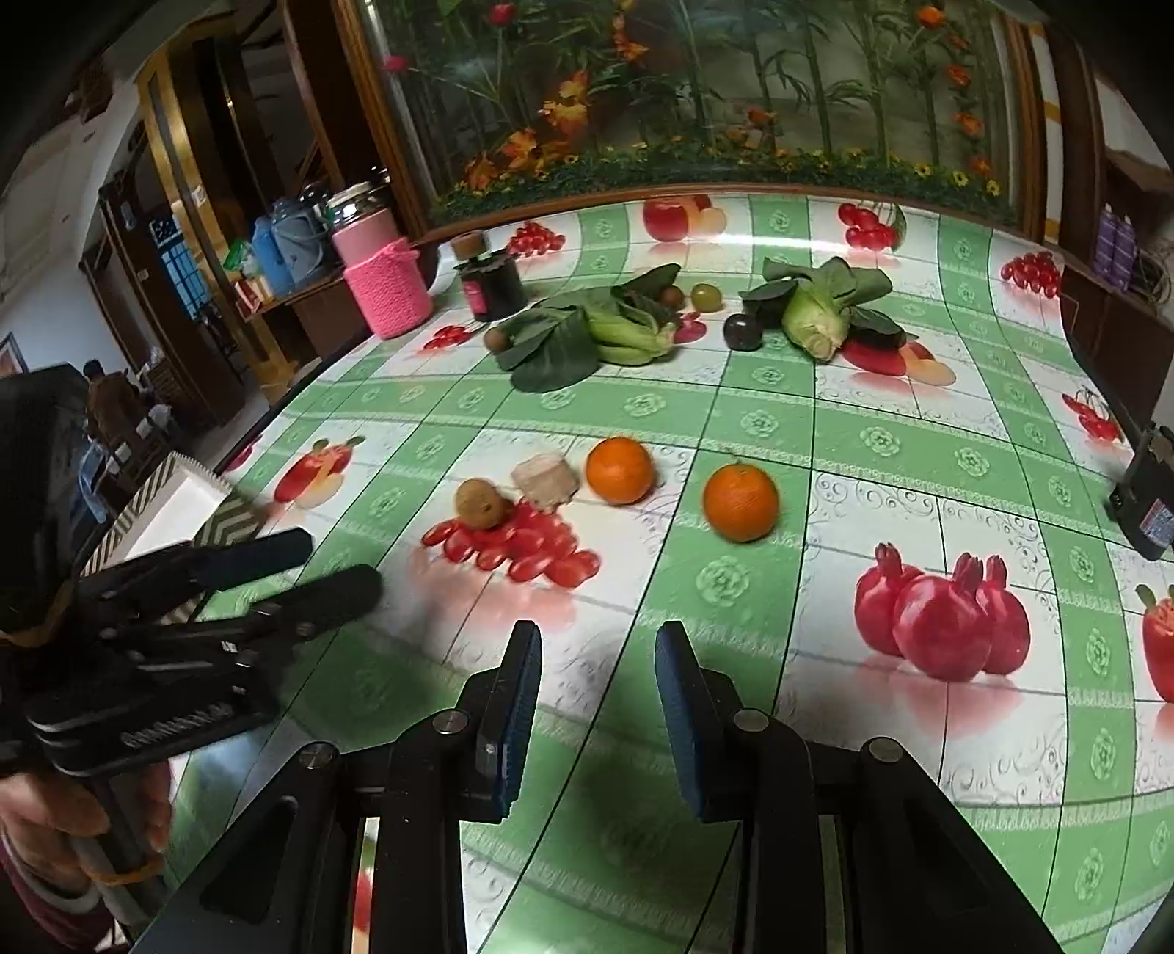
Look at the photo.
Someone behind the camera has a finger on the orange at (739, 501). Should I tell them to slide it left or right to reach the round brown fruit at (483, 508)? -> left
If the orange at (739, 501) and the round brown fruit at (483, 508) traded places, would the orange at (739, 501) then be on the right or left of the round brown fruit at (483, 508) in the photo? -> left
